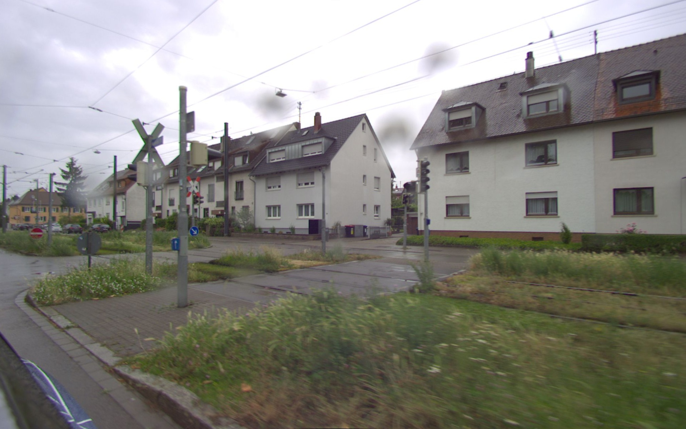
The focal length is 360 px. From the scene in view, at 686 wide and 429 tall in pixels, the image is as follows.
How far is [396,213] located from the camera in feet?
192

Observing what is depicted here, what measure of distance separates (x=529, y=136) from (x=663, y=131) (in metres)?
5.66

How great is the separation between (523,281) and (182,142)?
8340 millimetres

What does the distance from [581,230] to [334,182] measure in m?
18.0

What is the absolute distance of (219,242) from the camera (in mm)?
31537

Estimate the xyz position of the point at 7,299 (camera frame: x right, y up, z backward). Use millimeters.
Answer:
(-6673, -1685, -7208)

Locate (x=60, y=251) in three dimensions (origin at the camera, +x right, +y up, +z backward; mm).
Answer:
(-12232, -1618, -15710)

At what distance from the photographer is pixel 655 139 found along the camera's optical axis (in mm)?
16744

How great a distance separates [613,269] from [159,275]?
1122 cm

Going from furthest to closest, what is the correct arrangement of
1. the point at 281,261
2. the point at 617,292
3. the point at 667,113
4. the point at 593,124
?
1. the point at 593,124
2. the point at 667,113
3. the point at 281,261
4. the point at 617,292

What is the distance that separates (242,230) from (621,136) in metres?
32.3

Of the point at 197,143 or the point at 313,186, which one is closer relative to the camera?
the point at 197,143

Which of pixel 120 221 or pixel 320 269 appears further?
pixel 120 221

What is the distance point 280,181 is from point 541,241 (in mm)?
22679

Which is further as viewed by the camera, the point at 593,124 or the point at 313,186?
the point at 313,186

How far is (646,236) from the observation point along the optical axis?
14.4 m

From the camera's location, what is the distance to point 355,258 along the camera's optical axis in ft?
47.6

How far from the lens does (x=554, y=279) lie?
874 cm

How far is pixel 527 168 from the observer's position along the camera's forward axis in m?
20.3

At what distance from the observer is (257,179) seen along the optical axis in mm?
36709

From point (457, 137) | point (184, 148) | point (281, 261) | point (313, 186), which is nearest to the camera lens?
point (184, 148)

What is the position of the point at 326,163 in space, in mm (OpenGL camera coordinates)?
(-987, 4109, -30033)

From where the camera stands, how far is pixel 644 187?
17.0m
